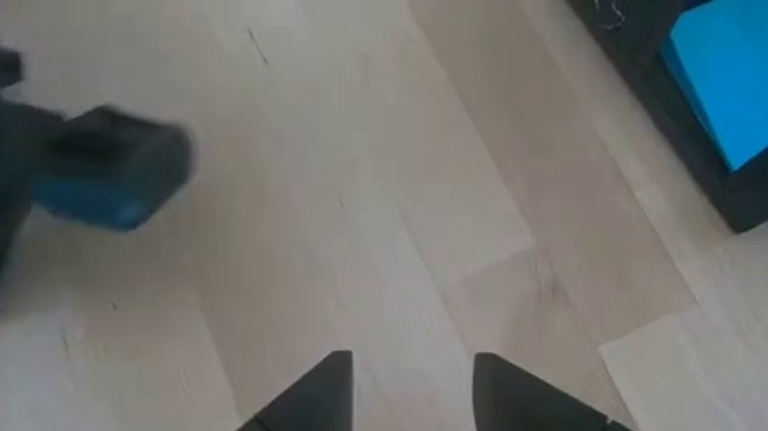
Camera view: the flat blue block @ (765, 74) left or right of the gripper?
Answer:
right
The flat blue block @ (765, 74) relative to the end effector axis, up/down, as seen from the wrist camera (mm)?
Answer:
up: 64mm
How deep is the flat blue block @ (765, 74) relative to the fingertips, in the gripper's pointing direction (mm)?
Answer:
145mm
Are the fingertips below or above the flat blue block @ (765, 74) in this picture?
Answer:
below
